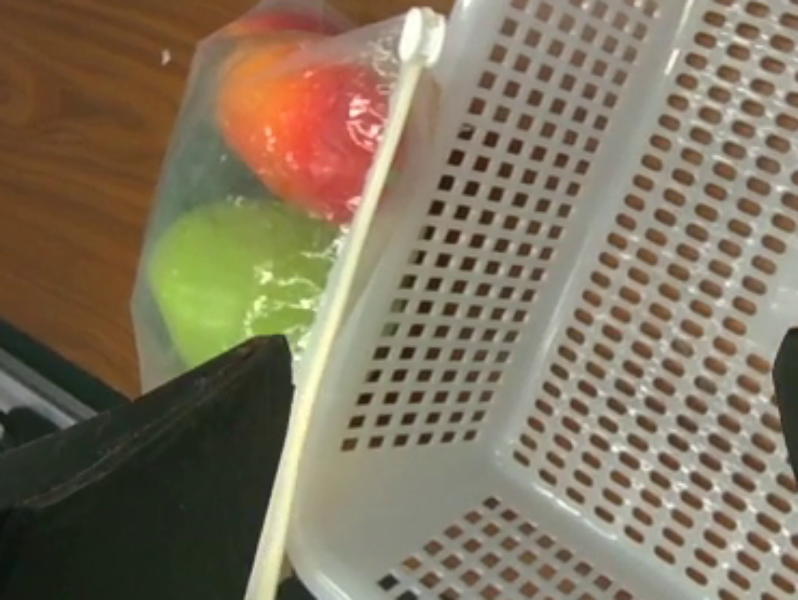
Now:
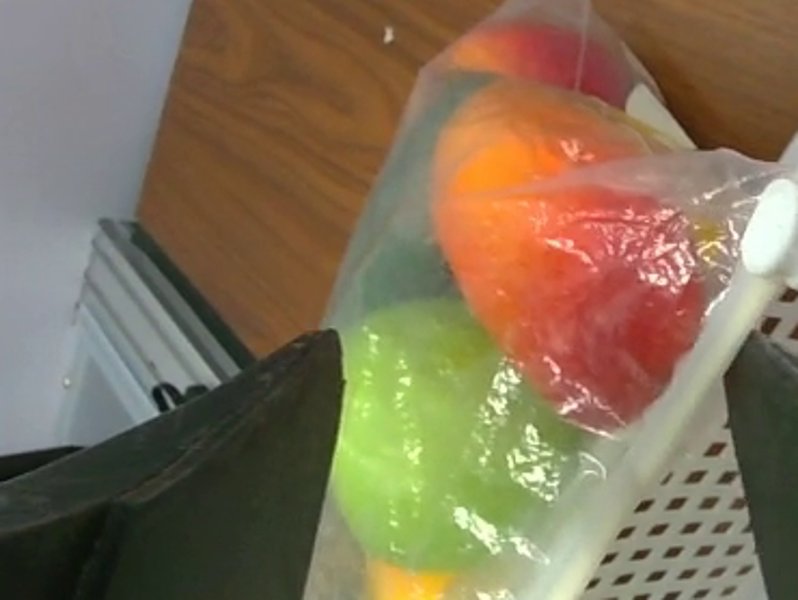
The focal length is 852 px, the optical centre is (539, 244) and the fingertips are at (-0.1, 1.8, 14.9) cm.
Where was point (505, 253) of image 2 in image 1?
[269, 108]
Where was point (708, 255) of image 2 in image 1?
[388, 72]
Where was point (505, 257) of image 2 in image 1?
[270, 111]
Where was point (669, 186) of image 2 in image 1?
[361, 41]
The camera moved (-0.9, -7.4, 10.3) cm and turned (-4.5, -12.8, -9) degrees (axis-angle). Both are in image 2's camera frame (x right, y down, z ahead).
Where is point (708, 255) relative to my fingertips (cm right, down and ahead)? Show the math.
Match in image 1: (388, 72)
Lens distortion: small
Corrected for the turn = (388, 72) rotated by (4.5, 12.8, 9) degrees = (612, -3)
Disparity in y = -3 - 255 = -258 px
Pixels from centre = -3 - 244 = -247 px
Depth = (focal length · move down - pixels from centre · move ahead) / disparity = (852 · (-7.4) - (-247) · 10.3) / (-258) = (-6304.8 - (-2544.1)) / (-258) = -3760.7 / (-258) = 14.6 cm
Right of the camera = (x - centre x) · depth / focal length = (708 - 539) · 14.6 / 852 = 2.9 cm
Down from the camera = (y - centre y) · depth / focal length = (255 - 244) · 14.6 / 852 = 0.2 cm
From the fingertips = (right, down, depth) - fingertips = (2.9, 0.2, 14.6) - (-0.1, 1.8, 14.9) = (3.0, -1.6, -0.3) cm
Between the fingers? maybe
